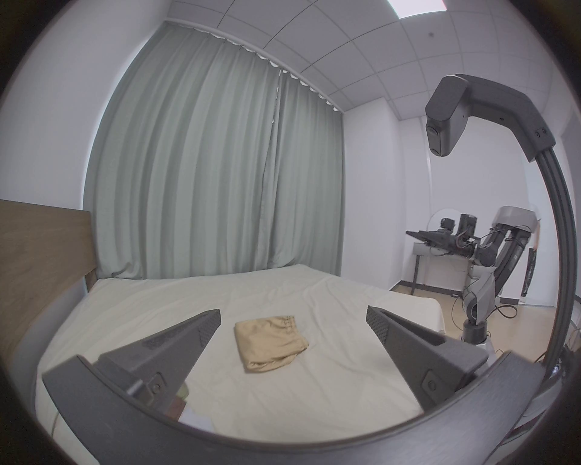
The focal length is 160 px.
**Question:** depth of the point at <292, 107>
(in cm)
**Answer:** I'd say 160.6 cm.

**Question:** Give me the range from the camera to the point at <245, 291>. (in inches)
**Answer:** Around 39.7 in.

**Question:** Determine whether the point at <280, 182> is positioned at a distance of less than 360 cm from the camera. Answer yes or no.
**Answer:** yes

